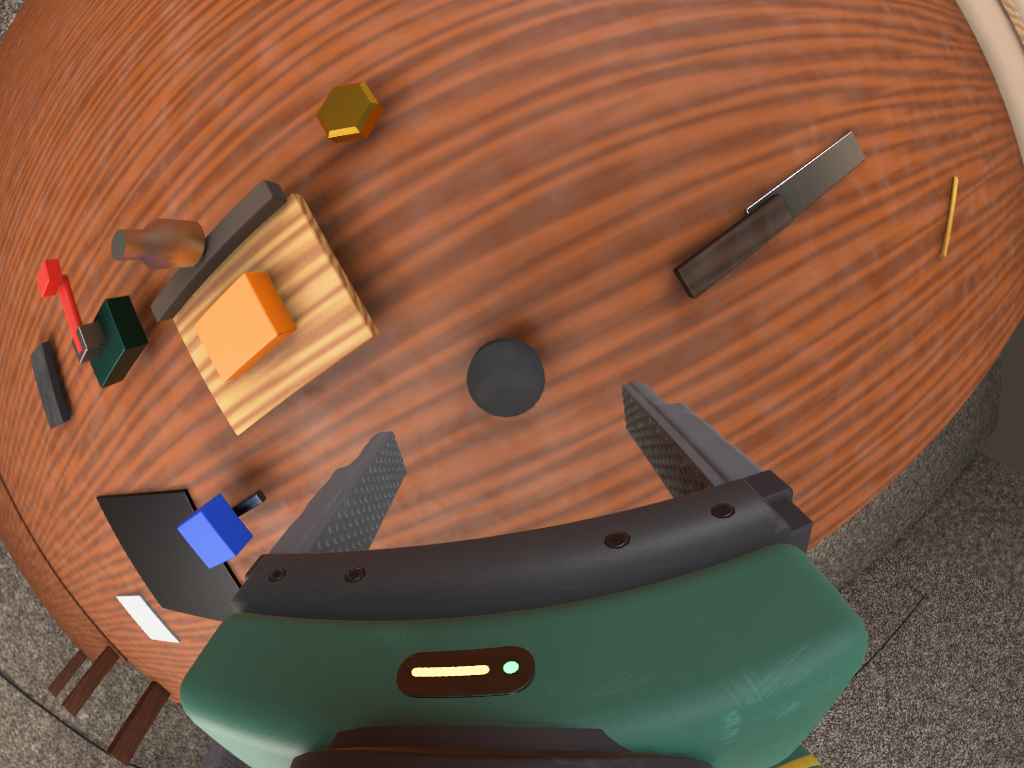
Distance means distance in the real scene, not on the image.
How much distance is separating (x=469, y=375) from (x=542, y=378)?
0.05m

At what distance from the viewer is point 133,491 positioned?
1.203ft

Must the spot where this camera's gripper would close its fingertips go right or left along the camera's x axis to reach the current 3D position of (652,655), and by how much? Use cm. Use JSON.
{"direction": "right", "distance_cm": 1.9}

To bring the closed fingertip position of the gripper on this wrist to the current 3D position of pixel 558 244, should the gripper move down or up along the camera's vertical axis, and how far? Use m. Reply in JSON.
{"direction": "up", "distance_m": 0.131}

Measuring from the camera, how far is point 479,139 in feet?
0.87

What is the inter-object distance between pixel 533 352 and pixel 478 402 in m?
0.05

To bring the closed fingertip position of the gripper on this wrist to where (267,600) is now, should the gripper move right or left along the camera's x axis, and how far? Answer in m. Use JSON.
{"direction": "left", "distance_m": 0.048}

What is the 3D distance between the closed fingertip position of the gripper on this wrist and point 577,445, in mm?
166

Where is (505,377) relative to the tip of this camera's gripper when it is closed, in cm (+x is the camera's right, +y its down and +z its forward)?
(-0.3, -2.7, 8.7)

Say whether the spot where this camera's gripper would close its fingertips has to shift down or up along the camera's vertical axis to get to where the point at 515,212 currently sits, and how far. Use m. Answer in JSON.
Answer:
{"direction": "up", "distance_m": 0.155}

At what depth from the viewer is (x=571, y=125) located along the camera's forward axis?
0.860 feet

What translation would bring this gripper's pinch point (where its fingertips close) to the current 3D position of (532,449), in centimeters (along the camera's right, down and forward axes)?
(1.9, 3.4, 15.3)

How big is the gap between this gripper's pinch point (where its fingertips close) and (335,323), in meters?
0.16

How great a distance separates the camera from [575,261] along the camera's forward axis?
0.963ft

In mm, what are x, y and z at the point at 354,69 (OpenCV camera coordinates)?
(-136, -272, 243)

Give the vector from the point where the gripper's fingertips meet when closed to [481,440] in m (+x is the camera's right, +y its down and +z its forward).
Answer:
(-0.025, 0.026, 0.151)

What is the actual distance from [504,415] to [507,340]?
2.14 inches

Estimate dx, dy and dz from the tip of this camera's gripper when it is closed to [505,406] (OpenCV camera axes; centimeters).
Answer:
(-0.4, -0.7, 9.3)

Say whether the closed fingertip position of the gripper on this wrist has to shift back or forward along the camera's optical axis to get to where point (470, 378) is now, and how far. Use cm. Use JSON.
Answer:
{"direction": "forward", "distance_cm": 9.1}

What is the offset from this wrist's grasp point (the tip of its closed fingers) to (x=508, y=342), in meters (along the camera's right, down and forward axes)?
(-0.001, -0.051, 0.085)
